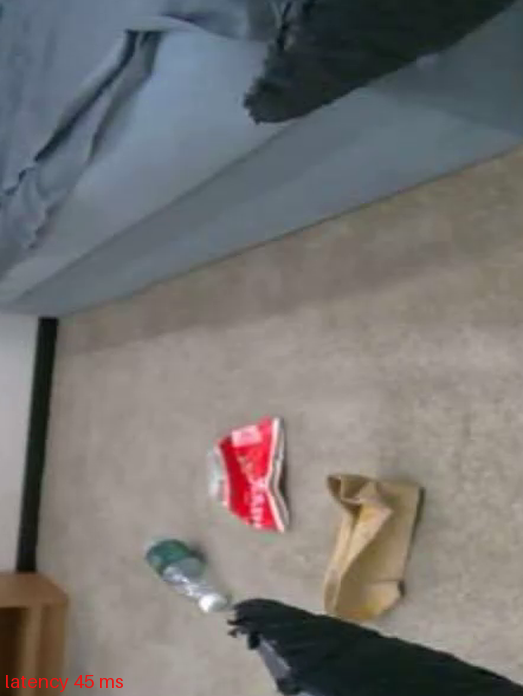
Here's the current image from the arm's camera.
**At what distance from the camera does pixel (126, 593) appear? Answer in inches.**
47.7 in

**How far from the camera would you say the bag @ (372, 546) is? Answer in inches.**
24.8 in

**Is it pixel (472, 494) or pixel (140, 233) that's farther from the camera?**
pixel (140, 233)

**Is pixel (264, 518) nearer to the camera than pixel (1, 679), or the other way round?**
pixel (264, 518)

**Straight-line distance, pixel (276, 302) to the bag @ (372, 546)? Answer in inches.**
16.7 in

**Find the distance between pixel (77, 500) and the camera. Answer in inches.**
60.1 in

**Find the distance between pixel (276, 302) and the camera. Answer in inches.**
36.4 in

